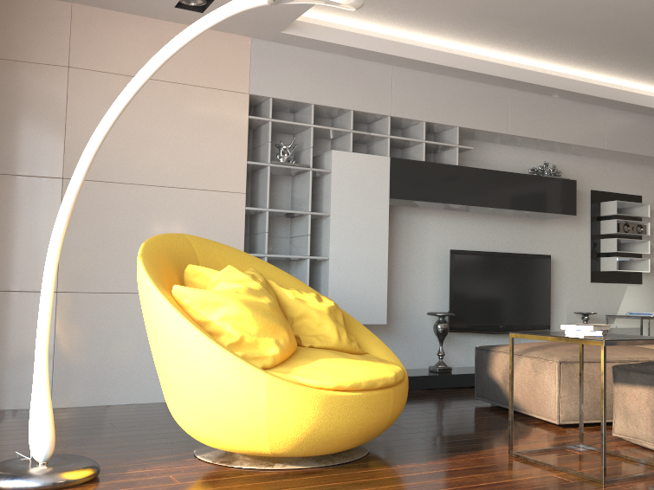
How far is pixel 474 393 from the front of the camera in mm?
5589

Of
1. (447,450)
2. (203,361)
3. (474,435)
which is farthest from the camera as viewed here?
(474,435)

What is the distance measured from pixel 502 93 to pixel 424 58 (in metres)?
0.94

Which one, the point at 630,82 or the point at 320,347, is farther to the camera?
the point at 630,82

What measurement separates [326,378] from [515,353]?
1.91m

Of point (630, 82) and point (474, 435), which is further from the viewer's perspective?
point (630, 82)

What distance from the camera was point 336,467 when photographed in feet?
10.5

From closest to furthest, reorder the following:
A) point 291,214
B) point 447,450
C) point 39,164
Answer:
point 447,450 → point 39,164 → point 291,214

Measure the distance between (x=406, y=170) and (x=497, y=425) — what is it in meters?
2.34

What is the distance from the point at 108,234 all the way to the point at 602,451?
3311 millimetres

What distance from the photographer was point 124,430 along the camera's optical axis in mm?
4053

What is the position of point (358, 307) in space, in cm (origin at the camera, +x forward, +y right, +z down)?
(566, 23, 47)

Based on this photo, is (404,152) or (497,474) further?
(404,152)

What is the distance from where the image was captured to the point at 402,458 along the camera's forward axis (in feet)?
11.1

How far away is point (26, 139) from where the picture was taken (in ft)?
15.8

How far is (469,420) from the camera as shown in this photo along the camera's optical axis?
4.39 meters

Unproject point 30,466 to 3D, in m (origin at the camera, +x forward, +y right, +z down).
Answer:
(2.98, -1.09, 0.82)

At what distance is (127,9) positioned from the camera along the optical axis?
5.00 meters

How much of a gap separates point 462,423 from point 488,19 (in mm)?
2847

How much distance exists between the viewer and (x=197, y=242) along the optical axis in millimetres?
3893

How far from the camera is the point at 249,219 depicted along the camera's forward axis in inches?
225

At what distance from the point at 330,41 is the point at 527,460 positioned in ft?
10.9

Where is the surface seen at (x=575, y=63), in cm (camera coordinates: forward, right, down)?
(621, 208, -153)
